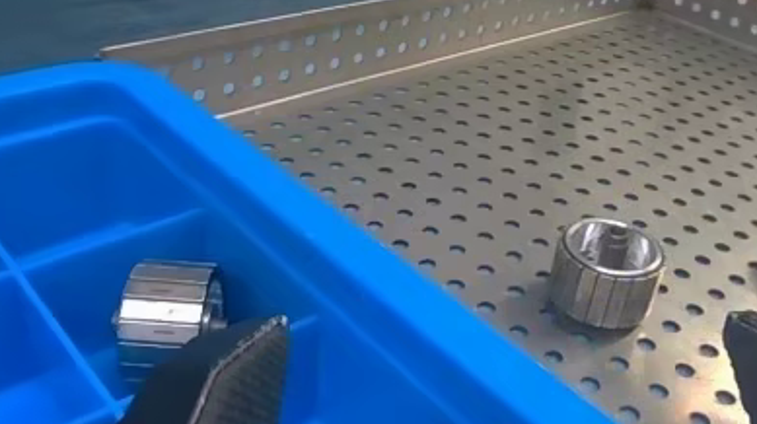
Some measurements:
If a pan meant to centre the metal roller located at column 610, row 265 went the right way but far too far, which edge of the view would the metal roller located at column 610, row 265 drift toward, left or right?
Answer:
left
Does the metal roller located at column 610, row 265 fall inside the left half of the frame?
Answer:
no
